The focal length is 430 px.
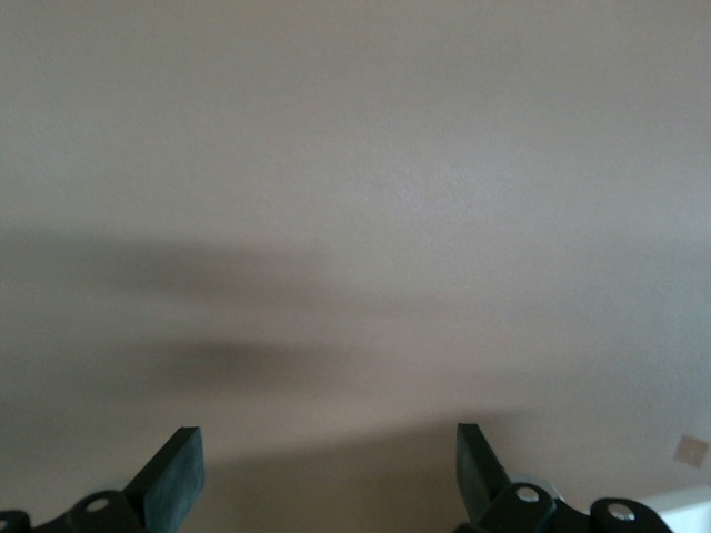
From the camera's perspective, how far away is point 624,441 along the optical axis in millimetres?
355

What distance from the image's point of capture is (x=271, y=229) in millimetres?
297

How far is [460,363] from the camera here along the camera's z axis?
327 millimetres

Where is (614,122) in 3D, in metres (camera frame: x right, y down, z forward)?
(0.195, -0.113, 0.324)

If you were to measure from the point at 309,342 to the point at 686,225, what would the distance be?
1.023 ft

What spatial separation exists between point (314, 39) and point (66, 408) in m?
0.302

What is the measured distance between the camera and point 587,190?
1.072 feet

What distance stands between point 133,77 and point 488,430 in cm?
35.6

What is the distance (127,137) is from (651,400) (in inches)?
17.56

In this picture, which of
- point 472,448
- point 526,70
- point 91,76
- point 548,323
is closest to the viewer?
point 472,448

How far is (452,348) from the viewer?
1.067 ft

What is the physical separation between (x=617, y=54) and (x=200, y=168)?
0.315m

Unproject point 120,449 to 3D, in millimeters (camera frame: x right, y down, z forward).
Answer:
(-167, 125, 299)

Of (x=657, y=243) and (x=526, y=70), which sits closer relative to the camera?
(x=526, y=70)

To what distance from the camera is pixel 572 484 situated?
35.3 centimetres

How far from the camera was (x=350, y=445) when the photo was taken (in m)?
0.322

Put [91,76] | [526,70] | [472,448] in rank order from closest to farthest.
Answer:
[472,448]
[91,76]
[526,70]

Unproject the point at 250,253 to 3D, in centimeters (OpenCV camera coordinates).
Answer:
(-7.5, -1.2, 29.7)

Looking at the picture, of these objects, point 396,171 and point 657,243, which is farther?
point 657,243

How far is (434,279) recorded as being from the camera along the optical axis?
31.8cm

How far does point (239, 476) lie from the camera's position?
31.3cm

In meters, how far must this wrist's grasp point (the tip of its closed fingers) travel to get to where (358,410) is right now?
0.162

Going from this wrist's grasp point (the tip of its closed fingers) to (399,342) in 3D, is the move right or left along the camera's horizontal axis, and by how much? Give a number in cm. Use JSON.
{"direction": "right", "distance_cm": 4.0}

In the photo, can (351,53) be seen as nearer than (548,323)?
Yes

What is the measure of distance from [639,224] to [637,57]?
0.126 meters

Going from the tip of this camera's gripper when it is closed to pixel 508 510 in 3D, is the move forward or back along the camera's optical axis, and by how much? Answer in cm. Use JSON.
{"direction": "back", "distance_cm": 6.6}

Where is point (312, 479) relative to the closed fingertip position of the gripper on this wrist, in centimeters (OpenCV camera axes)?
(-2.4, 9.4, 15.7)
